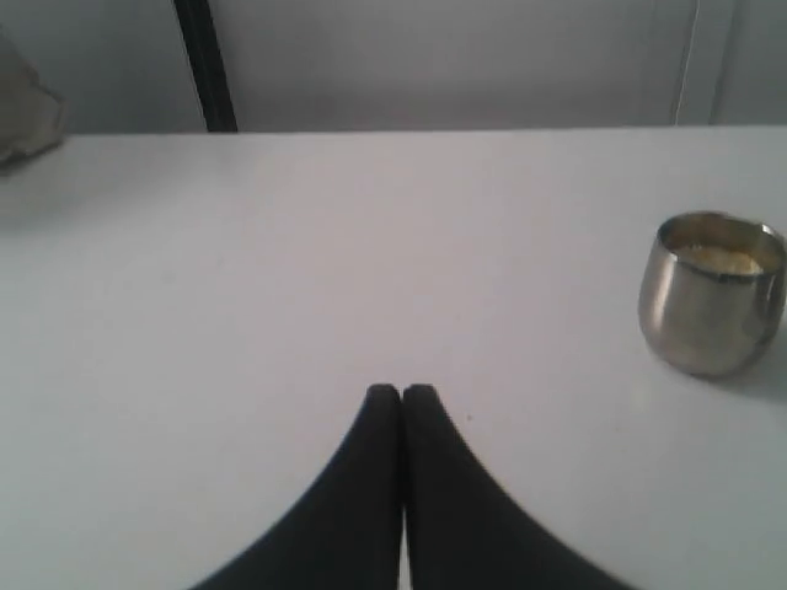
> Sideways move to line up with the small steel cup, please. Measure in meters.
The left/right gap between the gripper fingers and the small steel cup measures 0.166 meters to the right.
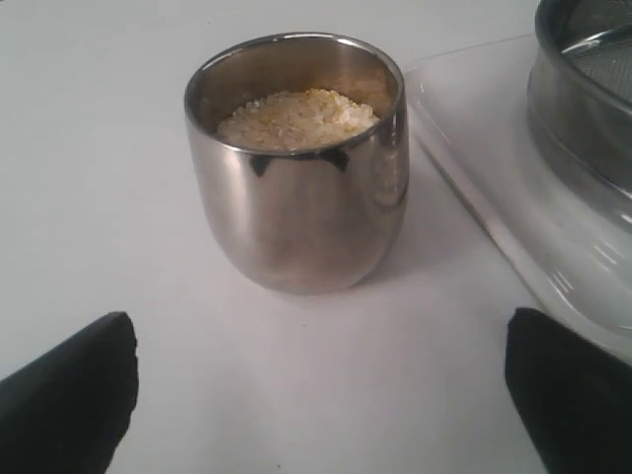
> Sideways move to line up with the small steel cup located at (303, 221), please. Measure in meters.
The left/right gap between the gripper fingers and the small steel cup measures 0.005 meters to the left.
